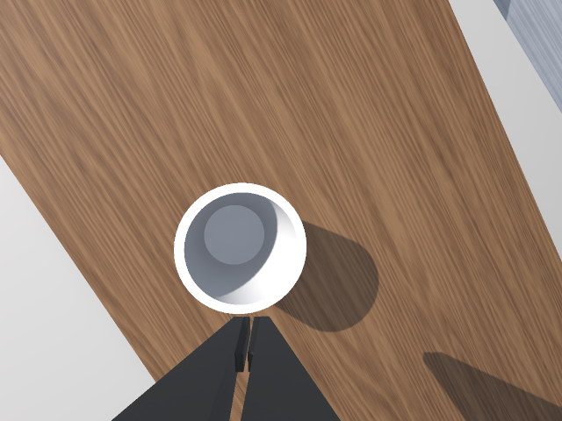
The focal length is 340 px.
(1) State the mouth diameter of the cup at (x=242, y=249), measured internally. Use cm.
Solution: 5.2 cm
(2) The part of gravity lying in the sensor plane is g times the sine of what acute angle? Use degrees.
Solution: 12 degrees
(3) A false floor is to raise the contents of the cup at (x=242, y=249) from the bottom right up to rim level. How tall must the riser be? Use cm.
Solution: 5.2 cm
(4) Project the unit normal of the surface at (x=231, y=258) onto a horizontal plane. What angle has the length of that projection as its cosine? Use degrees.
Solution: 90 degrees
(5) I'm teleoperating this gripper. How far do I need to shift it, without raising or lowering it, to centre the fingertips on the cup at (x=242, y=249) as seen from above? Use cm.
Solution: 1.3 cm
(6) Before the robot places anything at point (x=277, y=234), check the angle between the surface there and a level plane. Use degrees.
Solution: 81 degrees
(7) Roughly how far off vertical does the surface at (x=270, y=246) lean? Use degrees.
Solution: 10 degrees
